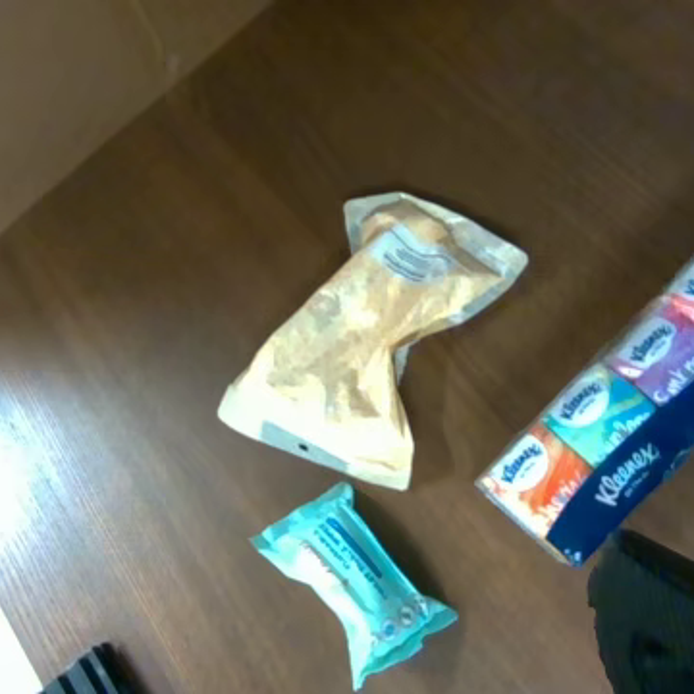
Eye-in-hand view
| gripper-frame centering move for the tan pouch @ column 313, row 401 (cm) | right by 1.6, then down by 15.9 |
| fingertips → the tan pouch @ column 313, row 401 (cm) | 35.3 |
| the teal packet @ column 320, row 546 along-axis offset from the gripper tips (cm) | 23.9 |
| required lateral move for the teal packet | right |
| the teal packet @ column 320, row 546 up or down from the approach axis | down |
